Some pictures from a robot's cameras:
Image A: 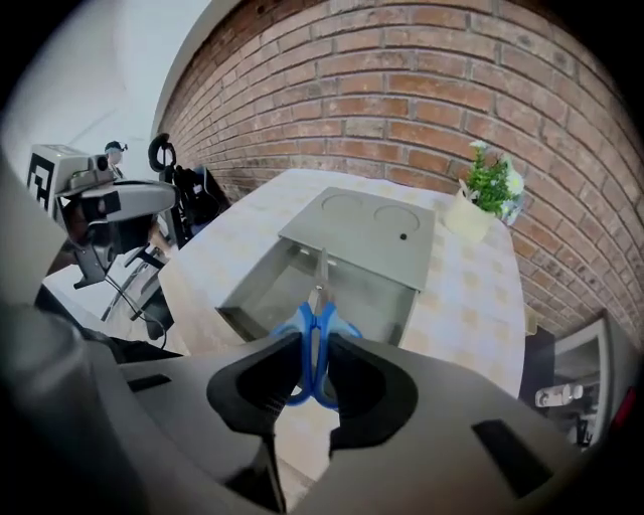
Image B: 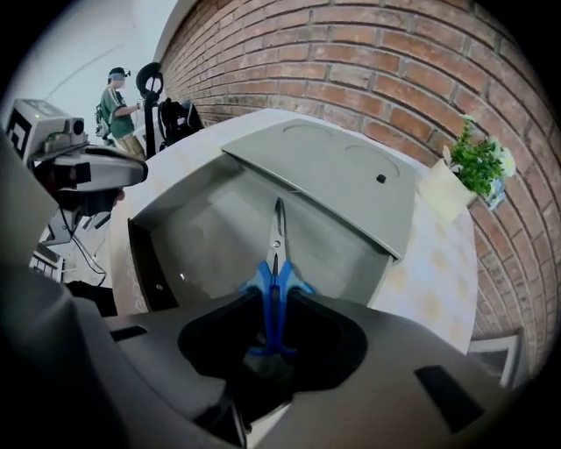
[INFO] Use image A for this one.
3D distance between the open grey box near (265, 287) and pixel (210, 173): 128.3 cm
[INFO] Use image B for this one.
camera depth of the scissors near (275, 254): 12.2 cm
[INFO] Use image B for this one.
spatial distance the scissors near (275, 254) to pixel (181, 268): 10.8 cm
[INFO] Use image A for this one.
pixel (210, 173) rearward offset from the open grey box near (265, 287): 71.1 cm
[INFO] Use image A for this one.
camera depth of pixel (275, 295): 24.7 cm
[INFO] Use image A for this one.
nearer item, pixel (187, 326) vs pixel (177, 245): Pixel (187, 326)
